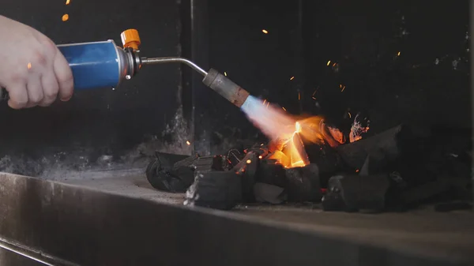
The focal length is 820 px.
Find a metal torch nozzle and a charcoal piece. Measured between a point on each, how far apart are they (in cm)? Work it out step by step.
Metal torch nozzle: pixel (225, 88), depth ≈ 129.7 cm
Charcoal piece: pixel (435, 190), depth ≈ 111.7 cm
Offset across the image ≈ 32.6 cm
Depth offset = 129.7 − 111.7 = 18.0 cm
Straight-line distance = √(offset across the image² + depth offset²) = √(32.6² + 18.0²) = 37.2 cm
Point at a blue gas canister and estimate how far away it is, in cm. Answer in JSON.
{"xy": [103, 61], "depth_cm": 121.5}
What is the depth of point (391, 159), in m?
1.162
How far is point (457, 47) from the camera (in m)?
1.329
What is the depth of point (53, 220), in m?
1.330
